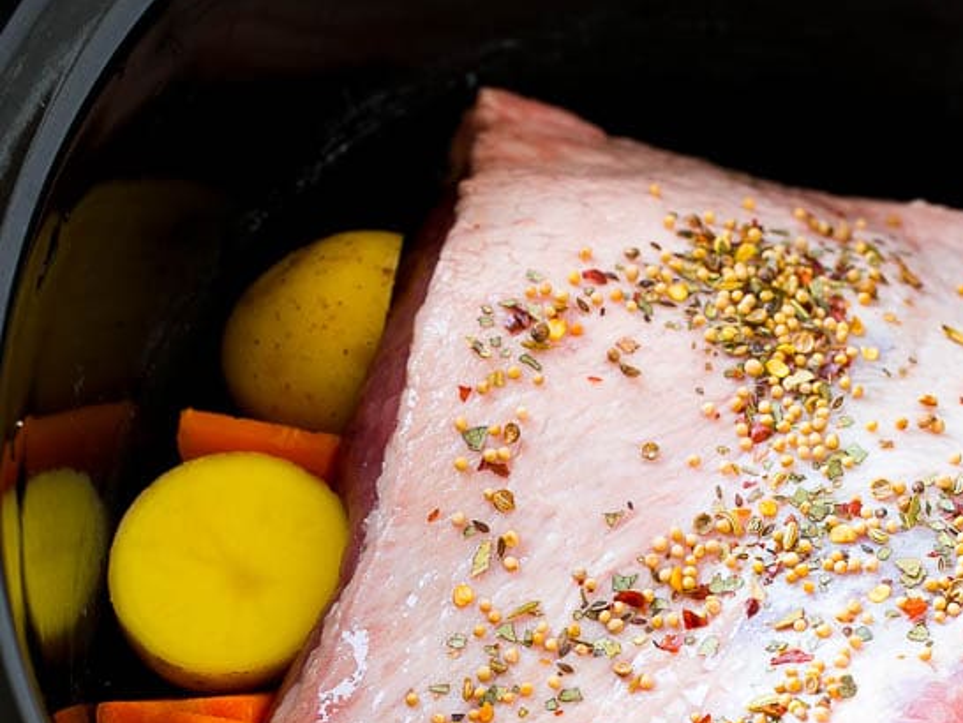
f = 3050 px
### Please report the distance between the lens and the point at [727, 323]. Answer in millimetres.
606 millimetres.

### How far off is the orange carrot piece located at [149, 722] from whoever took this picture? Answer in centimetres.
58.1 centimetres.

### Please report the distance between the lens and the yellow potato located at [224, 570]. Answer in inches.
23.6 inches.

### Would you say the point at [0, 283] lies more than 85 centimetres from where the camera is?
No.

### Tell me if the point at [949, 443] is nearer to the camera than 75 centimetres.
Yes.

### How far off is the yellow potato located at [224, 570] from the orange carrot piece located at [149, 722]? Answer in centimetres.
3.7 centimetres.

